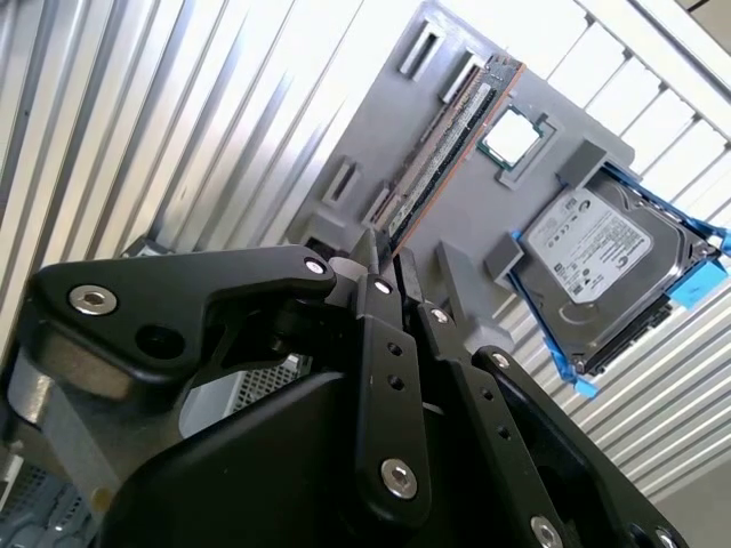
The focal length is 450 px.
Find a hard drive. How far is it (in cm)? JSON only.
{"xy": [605, 257], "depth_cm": 28.9}
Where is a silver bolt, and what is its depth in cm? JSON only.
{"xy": [400, 480], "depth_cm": 6.3}
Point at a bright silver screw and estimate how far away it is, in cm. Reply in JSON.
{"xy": [311, 263], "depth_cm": 11.0}
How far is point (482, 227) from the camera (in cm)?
38.5
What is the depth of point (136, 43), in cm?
32.5
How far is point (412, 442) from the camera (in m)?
0.070
